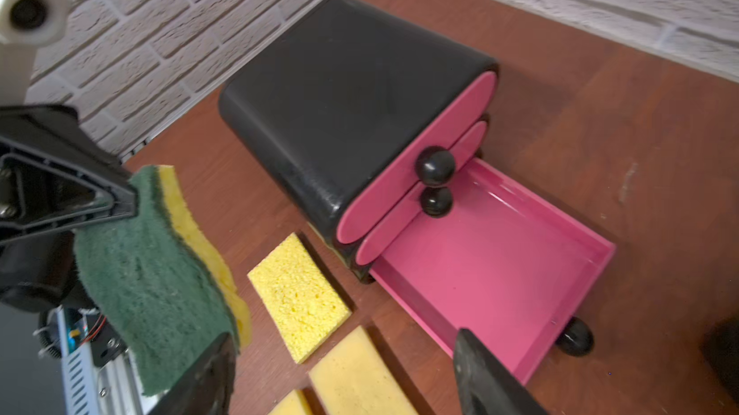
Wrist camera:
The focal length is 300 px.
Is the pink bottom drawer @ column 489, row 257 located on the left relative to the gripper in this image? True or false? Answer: False
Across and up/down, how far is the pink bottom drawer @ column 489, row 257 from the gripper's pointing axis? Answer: Right by 6.1 inches / down by 5.2 inches
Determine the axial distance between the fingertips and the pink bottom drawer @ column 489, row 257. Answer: 7.8 inches
